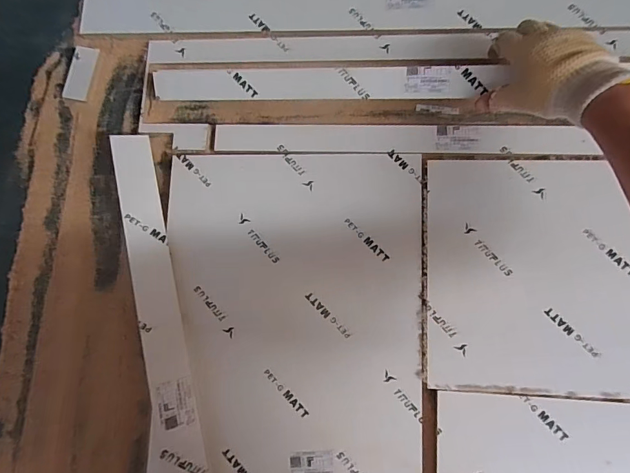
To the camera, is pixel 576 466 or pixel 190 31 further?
pixel 190 31

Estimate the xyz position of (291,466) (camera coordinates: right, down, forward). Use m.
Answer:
(-0.028, 0.287, 0.505)

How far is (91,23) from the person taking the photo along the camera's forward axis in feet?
2.049

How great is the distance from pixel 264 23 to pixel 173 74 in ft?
0.493

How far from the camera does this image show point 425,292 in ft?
1.626

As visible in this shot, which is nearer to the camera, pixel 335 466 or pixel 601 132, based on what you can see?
pixel 601 132

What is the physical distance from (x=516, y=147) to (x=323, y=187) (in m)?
0.260

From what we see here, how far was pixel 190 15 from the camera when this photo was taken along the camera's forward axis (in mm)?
595

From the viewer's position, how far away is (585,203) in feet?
1.525

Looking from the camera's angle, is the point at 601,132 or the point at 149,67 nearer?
the point at 601,132

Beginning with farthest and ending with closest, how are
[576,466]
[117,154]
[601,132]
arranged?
[117,154], [576,466], [601,132]

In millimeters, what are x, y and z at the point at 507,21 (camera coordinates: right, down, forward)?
(261, -292, 506)

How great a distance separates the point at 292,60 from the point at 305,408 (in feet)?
1.550

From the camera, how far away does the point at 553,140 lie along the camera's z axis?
0.471 meters

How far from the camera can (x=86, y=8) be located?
0.629 meters

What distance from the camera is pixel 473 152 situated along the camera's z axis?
1.662 ft

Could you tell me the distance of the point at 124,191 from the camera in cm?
54.4

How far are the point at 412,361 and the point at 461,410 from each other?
8.1 centimetres

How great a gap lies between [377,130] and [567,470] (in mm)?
474

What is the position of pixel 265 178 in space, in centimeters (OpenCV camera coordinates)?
(-6.7, -8.2, 55.1)

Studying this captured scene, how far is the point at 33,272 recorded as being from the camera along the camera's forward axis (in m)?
0.613

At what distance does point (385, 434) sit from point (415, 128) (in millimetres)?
395

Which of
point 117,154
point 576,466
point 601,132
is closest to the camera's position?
point 601,132
